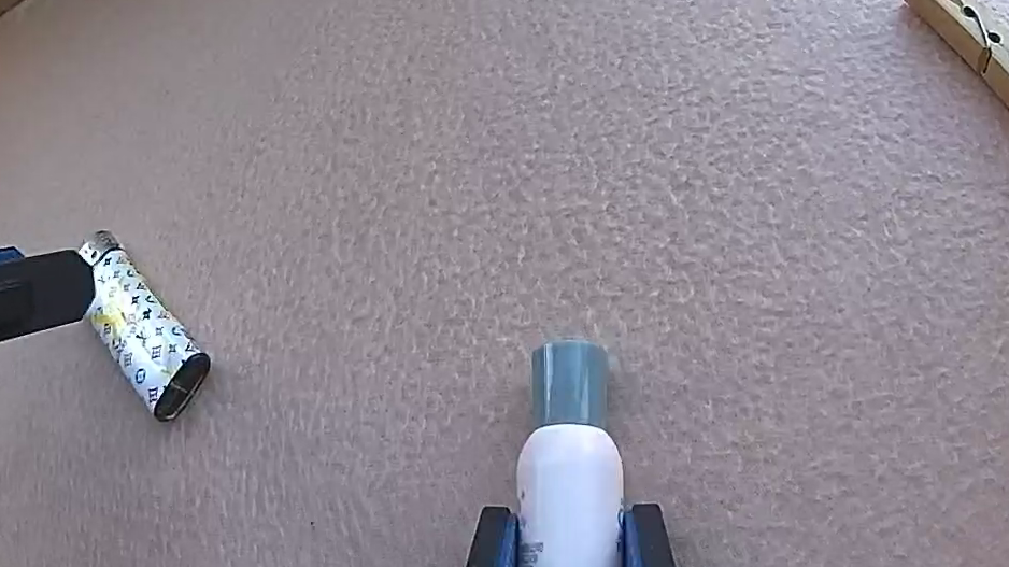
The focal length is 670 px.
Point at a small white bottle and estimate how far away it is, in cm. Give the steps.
Pixel: (565, 470)
Opposite edges: (520, 533), (621, 533)
Apparent span = 621 - 520 = 101 px
Actual span ≈ 1.7 cm
Distance from the camera = focal length * actual span / apparent span = 670 * 1.7 / 101 = 11.3 cm
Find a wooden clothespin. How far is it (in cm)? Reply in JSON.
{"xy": [983, 51], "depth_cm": 13.6}
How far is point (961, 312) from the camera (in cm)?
12.6
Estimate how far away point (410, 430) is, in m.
0.142
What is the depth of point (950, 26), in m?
0.143
